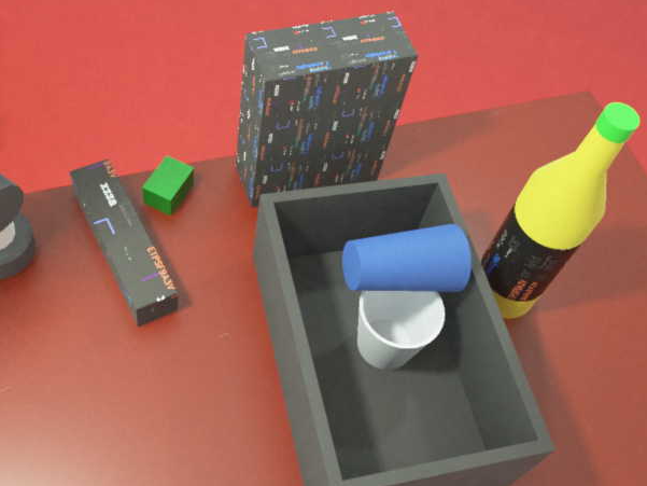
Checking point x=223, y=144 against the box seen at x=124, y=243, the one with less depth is the box seen at x=124, y=243.
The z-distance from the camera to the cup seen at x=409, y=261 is 73 cm.
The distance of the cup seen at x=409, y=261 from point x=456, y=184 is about 28 cm.
